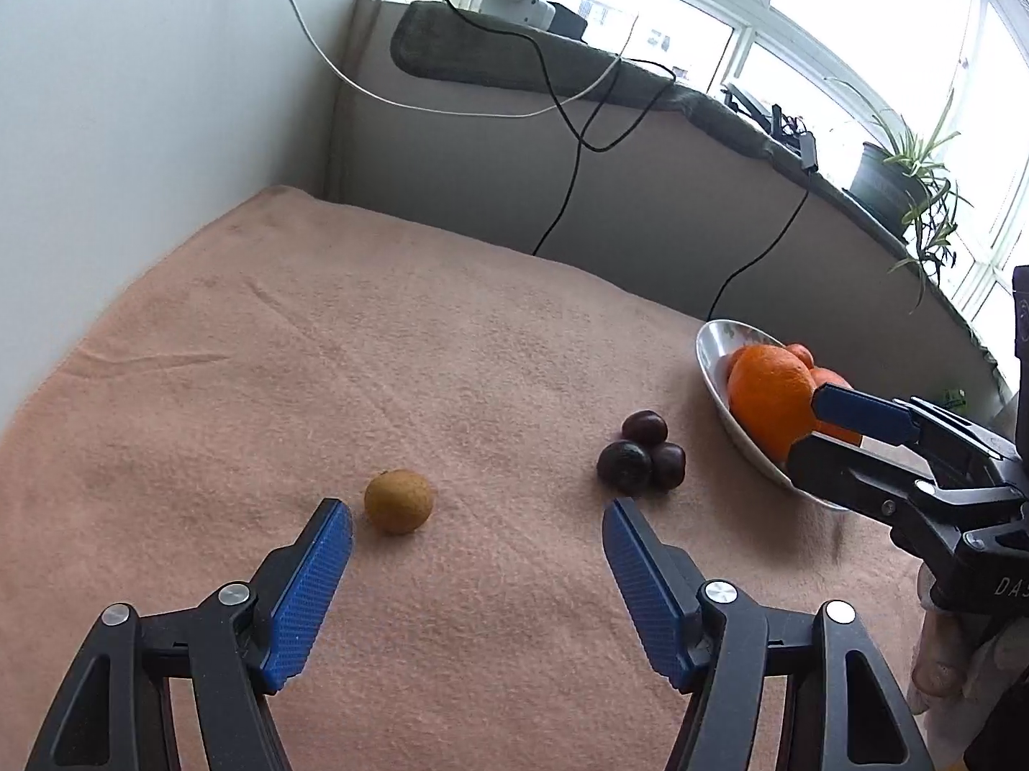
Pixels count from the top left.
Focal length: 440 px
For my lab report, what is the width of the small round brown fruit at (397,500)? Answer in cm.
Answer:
2.6 cm
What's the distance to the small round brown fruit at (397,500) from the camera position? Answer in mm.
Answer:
154 mm
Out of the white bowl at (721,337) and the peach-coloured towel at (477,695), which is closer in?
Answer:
the peach-coloured towel
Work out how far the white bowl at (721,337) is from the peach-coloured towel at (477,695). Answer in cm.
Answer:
29.9 cm
